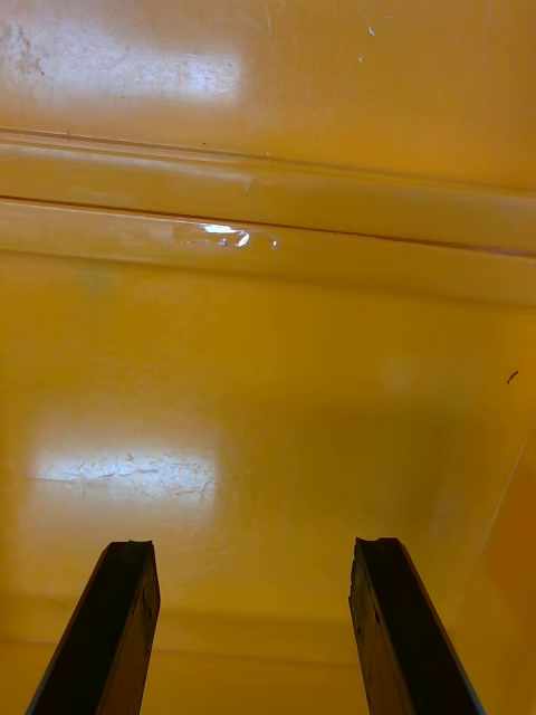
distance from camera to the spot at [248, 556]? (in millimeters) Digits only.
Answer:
257
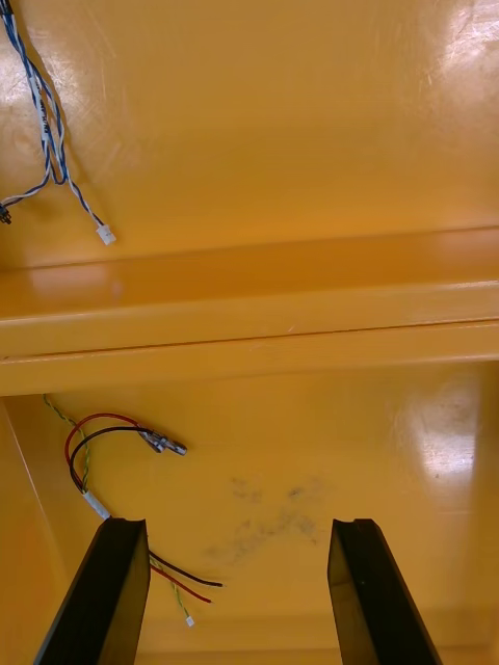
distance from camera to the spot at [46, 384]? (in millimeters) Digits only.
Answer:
151
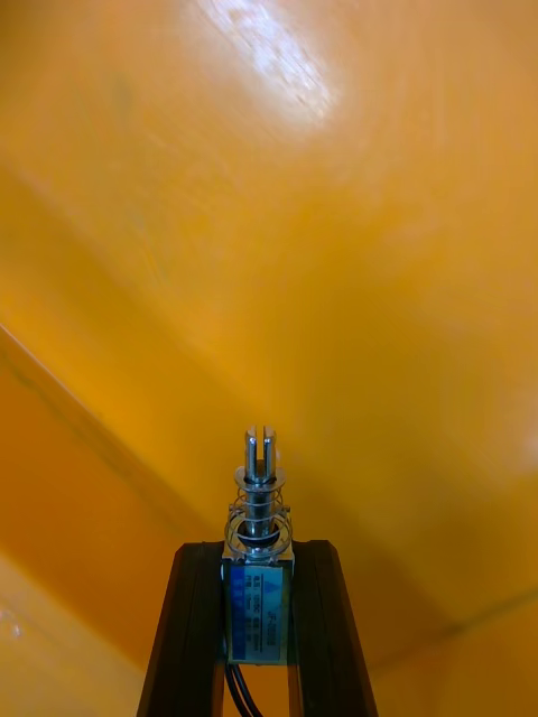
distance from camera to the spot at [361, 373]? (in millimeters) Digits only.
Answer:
163
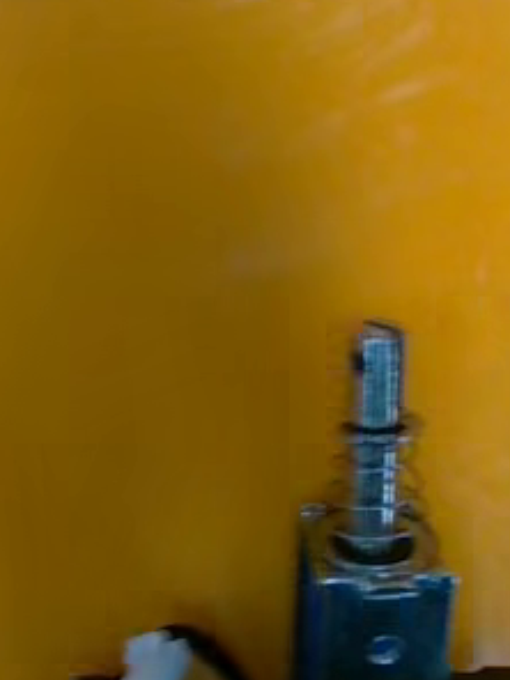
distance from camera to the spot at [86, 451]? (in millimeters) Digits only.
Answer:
95
